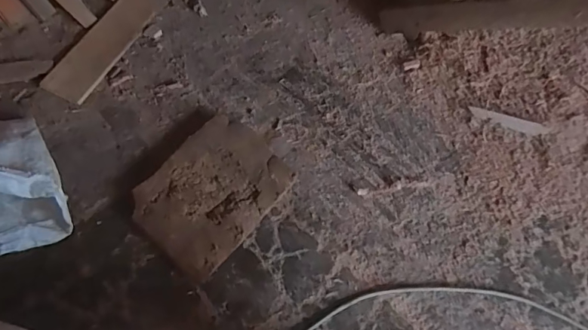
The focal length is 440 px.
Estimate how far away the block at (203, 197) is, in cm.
66.4
